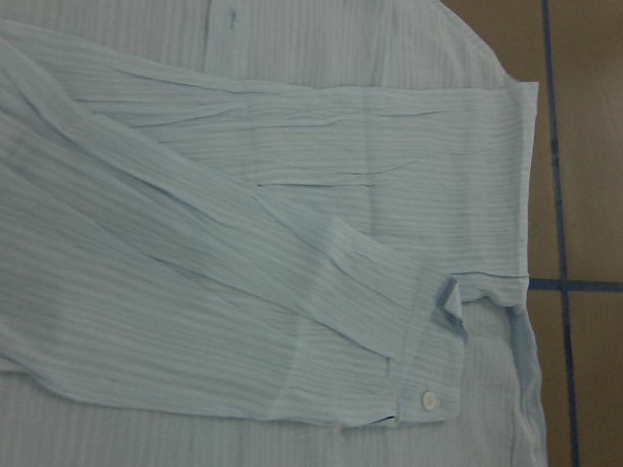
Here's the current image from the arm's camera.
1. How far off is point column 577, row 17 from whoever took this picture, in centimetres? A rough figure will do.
Looks like 48 cm.
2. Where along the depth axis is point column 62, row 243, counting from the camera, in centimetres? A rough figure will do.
Close to 22 cm.
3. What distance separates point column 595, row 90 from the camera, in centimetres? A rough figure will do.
It's about 48 cm away.
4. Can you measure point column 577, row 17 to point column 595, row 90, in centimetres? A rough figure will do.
I get 8 cm.
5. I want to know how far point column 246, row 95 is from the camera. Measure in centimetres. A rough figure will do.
Point column 246, row 95 sits about 28 cm away.
